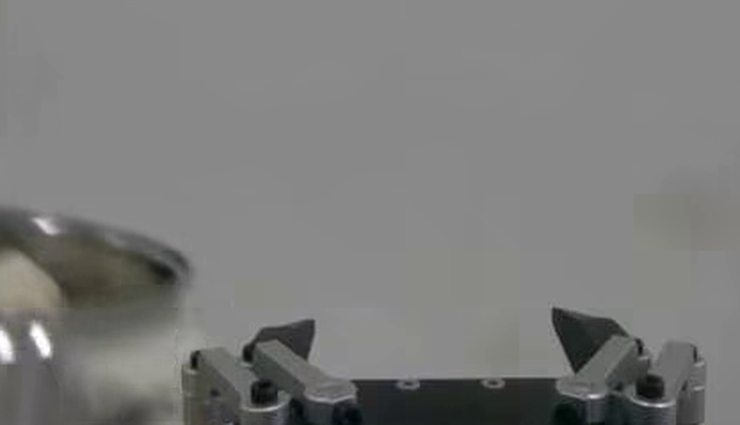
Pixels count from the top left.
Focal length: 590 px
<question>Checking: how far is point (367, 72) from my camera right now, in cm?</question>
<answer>about 62.5 cm</answer>
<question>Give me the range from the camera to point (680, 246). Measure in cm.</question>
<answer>about 55.9 cm</answer>
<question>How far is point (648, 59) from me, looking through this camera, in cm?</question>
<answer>about 55.5 cm</answer>
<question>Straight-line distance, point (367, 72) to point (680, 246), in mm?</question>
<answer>about 366 mm</answer>
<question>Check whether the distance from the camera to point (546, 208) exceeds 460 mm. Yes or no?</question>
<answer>yes</answer>
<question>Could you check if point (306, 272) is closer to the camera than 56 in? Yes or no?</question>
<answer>yes</answer>
